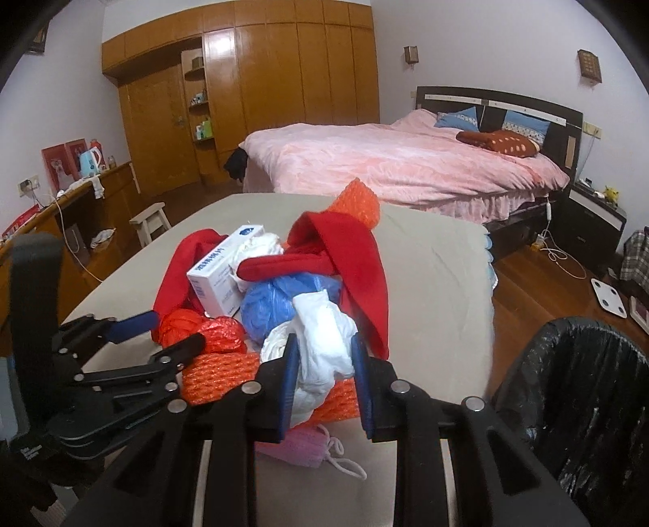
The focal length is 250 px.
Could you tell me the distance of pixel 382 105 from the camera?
9.728 feet

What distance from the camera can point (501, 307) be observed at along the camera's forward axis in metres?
0.849

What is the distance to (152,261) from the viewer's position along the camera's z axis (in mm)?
355

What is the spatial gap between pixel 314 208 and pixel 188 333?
327 millimetres

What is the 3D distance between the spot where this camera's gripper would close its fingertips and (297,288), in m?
0.063

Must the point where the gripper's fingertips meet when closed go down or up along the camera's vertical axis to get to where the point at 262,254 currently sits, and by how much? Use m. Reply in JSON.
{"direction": "up", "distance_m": 0.056}

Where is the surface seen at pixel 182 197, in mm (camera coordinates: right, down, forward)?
(-1760, -975, 2609)

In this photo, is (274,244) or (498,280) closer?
(274,244)

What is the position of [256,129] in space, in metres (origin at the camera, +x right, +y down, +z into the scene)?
(-0.855, -1.844, 2.652)

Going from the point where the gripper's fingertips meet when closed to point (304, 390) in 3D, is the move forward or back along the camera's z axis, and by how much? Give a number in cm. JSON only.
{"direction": "back", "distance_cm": 2.6}

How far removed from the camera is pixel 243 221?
432mm

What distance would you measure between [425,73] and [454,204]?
8.396ft

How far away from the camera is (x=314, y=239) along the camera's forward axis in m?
0.198

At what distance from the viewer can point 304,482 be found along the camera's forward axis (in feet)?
0.385

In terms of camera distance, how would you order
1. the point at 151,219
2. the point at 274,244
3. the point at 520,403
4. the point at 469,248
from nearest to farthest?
1. the point at 520,403
2. the point at 274,244
3. the point at 469,248
4. the point at 151,219

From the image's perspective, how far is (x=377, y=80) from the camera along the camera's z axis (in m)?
2.756

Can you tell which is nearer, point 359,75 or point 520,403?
point 520,403

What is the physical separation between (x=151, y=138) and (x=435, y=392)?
4006 mm

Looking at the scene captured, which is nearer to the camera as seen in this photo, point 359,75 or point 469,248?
point 469,248

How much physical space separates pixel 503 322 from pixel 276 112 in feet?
10.451

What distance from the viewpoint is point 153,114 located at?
2.303m

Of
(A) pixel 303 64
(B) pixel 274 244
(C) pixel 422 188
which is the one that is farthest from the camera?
(A) pixel 303 64

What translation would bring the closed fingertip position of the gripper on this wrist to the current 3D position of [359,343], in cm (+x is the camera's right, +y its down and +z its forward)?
(1.4, -0.7, -2.5)

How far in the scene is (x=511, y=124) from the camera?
50.51 inches

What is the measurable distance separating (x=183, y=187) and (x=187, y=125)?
37.02 inches

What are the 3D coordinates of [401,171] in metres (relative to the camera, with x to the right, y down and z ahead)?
(0.229, -0.316, 0.678)

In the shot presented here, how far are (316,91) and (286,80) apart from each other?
1.450ft
